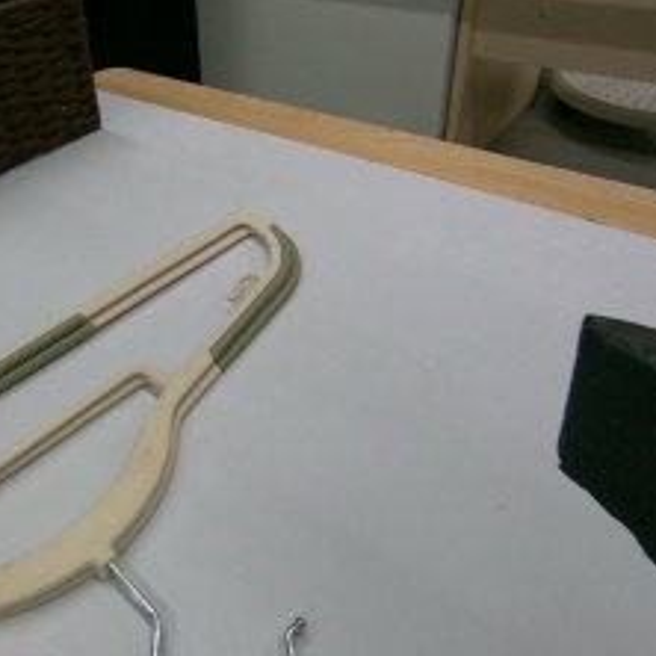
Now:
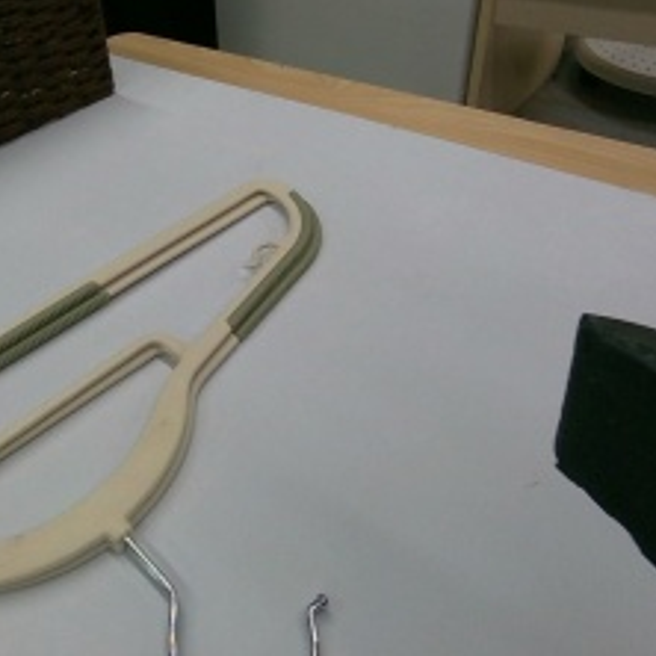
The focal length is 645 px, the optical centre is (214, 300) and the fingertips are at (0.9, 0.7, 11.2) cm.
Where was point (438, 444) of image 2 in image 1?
[417, 468]
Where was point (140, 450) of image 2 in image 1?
[124, 479]
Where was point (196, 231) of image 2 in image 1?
[180, 264]
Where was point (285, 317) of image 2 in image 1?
[265, 347]
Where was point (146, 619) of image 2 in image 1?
[129, 644]
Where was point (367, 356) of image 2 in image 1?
[346, 384]
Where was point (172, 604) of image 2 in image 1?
[155, 630]
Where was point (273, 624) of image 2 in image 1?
[252, 647]
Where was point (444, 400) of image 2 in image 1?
[422, 425]
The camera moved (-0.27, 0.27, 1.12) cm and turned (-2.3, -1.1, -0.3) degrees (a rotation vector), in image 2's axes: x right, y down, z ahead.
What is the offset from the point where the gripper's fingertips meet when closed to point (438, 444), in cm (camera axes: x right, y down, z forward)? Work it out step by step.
Match in image 1: (417, 468)
Lens distortion: small, but there's too little parallax to triangulate reliably
Depth by eye: about 25.0 cm
Right of the camera = (x - centre x) * depth / focal length = (438 - 214) * 25.0 / 645 = 8.7 cm
Down from the camera = (y - centre y) * depth / focal length = (444 - 300) * 25.0 / 645 = 5.6 cm
Offset = (right, down, depth) - fingertips = (8.7, 5.6, 25.0) - (0.9, 0.7, 11.2) = (7.8, 4.9, 13.8) cm
Between the fingers? no
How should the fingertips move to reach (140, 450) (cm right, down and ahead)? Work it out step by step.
Match in image 1: (124, 479)
Lens distortion: small
Corrected for the turn = (124, 479) rotated by (2.3, 1.1, 0.3) degrees = (137, 451)
Disparity in x = 137 - 140 = -3 px, too small to triangulate
Depth by eye: about 25.8 cm
Right of the camera = (x - centre x) * depth / focal length = (140 - 214) * 25.8 / 645 = -3.0 cm
Down from the camera = (y - centre y) * depth / focal length = (450 - 300) * 25.8 / 645 = 6.0 cm
Offset = (right, down, depth) - fingertips = (-3.0, 6.0, 25.8) - (0.9, 0.7, 11.2) = (-3.9, 5.3, 14.6) cm
Between the fingers? no
